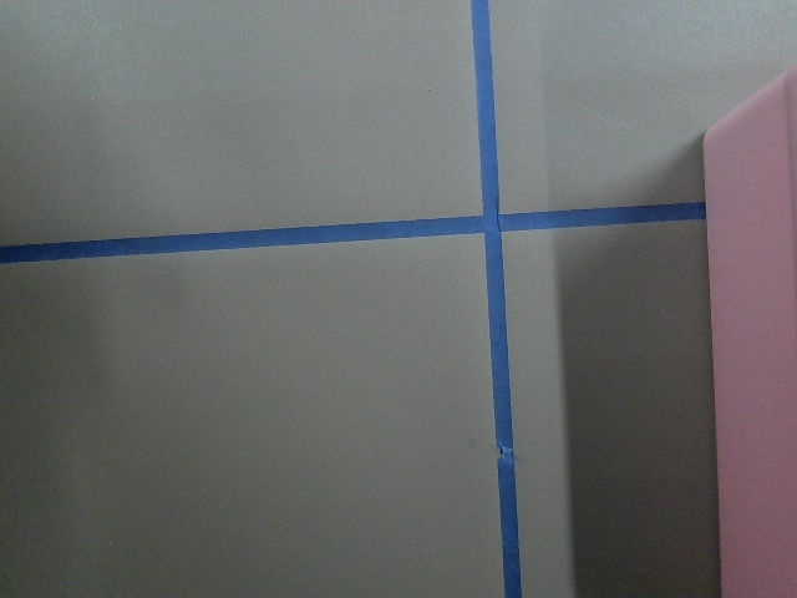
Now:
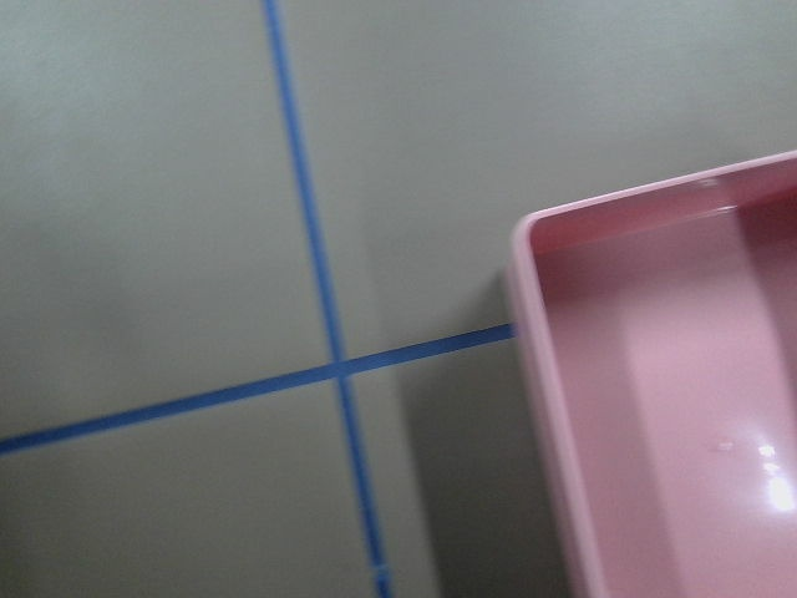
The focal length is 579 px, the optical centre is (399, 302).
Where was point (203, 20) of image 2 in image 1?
out of view
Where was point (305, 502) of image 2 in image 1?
[430, 369]
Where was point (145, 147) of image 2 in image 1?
out of view
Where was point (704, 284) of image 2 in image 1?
out of view
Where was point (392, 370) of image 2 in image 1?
[553, 235]
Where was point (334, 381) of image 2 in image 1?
[481, 237]
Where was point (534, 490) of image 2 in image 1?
[694, 394]
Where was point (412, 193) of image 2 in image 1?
[610, 26]
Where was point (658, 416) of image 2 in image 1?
out of view
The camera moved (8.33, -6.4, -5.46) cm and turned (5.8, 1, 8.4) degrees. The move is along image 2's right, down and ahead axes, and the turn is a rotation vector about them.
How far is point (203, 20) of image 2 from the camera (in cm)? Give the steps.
In image 1: out of view, so can't triangulate
Depth by eye ≈ 41.3 cm
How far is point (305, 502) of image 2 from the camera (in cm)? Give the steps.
In image 1: (430, 369)
Lens distortion: small
Without the rotation = (430, 369) rotated by (-5.8, -1, -8.4) degrees = (434, 424)
Disparity in x = 434 - 305 = 129 px
Pixels from centre = 434 - 399 = 35 px
Depth = (focal length × move right - pixels from centre × move ahead) / disparity = (579 × 8.33 - 35 × (-5.46)) / 129 = (4823.07 - (-191.1)) / 129 = 5014.17 / 129 = 38.9 cm
